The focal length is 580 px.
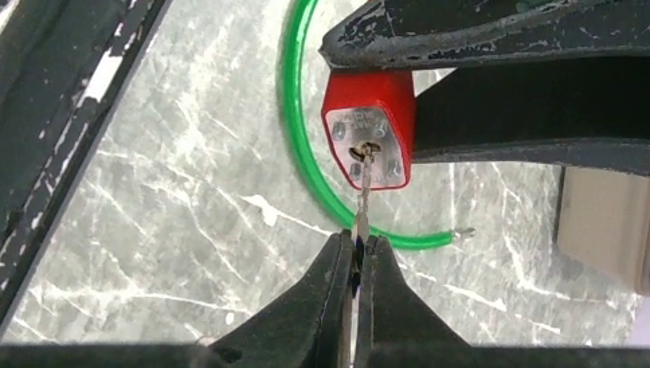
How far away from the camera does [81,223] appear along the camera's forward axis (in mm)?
372

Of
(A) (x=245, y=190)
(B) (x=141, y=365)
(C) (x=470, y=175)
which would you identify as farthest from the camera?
(C) (x=470, y=175)

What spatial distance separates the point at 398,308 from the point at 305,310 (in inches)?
0.59

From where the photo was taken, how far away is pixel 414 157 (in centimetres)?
16.6

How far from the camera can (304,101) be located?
0.43 m

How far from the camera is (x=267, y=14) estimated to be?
1.338 feet

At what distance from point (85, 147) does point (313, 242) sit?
0.590 ft

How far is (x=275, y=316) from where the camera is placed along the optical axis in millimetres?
93

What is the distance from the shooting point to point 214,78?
39.7 centimetres

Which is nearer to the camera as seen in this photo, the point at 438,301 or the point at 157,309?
the point at 157,309

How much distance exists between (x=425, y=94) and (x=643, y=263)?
455mm

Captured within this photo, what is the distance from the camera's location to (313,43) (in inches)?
16.90

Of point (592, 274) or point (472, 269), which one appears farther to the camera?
point (592, 274)

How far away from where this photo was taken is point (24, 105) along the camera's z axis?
0.34 metres

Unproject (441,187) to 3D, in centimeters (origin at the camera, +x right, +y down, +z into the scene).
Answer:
(10.6, 0.3, 52.0)

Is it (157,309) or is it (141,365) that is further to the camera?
(157,309)

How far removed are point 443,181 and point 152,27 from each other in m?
0.28

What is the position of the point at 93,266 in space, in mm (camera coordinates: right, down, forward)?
(-144, 52, 380)

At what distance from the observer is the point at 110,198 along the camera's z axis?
0.38m

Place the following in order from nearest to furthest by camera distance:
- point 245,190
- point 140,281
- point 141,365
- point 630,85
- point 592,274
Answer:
point 141,365, point 630,85, point 140,281, point 245,190, point 592,274

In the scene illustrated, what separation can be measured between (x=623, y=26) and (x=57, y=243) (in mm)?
346

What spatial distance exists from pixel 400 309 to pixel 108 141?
316 mm

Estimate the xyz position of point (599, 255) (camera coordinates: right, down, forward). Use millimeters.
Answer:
(277, 73, 563)
